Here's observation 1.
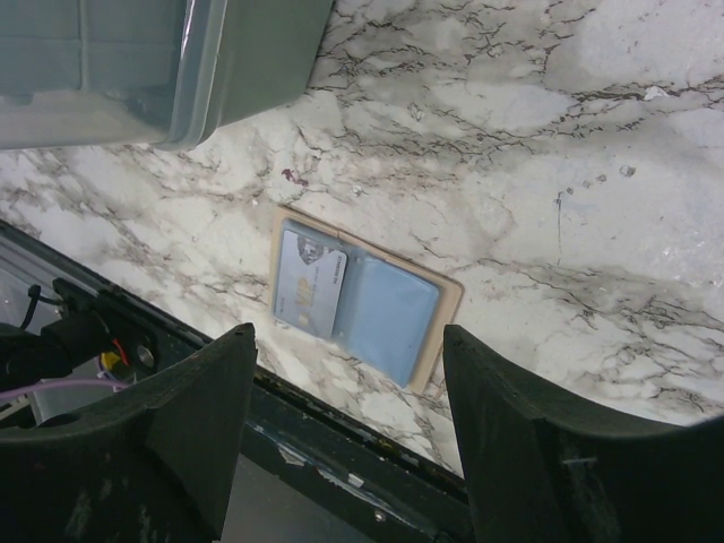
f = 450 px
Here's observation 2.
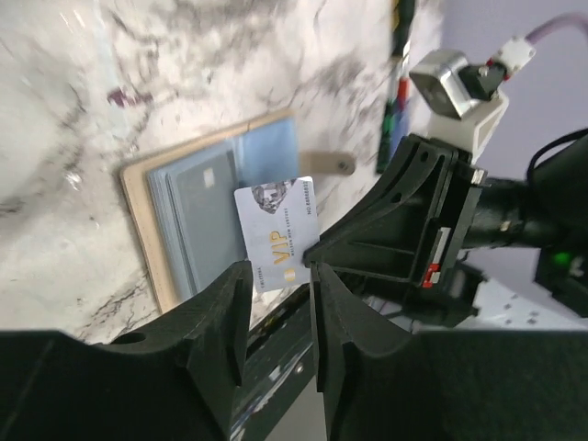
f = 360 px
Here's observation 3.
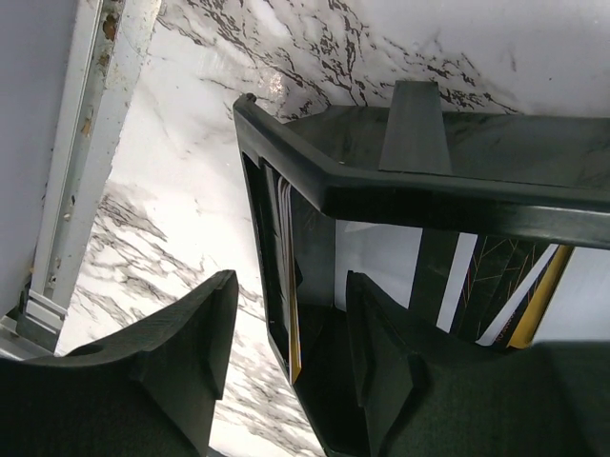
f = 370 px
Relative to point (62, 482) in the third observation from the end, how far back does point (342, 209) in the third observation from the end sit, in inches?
10.7
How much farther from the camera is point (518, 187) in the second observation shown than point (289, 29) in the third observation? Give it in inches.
5.4
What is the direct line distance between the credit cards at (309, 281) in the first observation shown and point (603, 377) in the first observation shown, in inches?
8.5
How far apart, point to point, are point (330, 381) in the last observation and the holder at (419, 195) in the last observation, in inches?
4.3
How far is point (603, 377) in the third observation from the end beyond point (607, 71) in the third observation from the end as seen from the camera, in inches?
2.4
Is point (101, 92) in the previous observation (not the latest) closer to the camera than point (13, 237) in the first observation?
yes
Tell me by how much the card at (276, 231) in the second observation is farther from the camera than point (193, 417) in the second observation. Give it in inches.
7.2
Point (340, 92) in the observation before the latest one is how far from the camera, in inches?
14.3
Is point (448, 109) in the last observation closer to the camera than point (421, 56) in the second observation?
yes
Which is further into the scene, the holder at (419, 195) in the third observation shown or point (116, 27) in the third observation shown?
point (116, 27) in the third observation shown
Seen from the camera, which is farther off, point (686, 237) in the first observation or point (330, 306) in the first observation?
point (330, 306) in the first observation
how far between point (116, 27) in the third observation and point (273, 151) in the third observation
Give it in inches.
5.0
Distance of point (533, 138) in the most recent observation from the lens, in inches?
4.3
